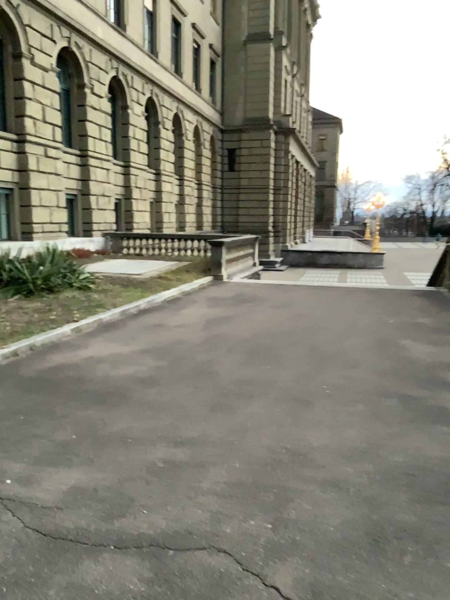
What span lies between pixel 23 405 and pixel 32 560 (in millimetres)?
1993

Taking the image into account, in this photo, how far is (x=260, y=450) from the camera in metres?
3.45

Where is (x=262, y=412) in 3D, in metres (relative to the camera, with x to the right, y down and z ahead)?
(0.32, 0.99, 4.13)

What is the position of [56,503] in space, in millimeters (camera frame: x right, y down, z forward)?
(-907, 1138, 2697)

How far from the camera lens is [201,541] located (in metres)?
2.45

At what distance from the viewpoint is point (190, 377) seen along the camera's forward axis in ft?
16.1

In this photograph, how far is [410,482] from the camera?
3.09 m

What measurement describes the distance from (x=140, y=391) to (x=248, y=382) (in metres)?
1.07

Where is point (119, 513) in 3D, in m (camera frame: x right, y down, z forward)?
(-0.55, 1.16, 2.64)

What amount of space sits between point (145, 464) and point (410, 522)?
62.3 inches

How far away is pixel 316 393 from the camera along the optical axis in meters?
4.63

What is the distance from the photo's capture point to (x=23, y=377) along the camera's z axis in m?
4.78

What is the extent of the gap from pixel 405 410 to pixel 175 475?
87.6 inches

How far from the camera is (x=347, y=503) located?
9.27ft

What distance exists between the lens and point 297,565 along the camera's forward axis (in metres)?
2.31

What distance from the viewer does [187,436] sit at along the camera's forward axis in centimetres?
361
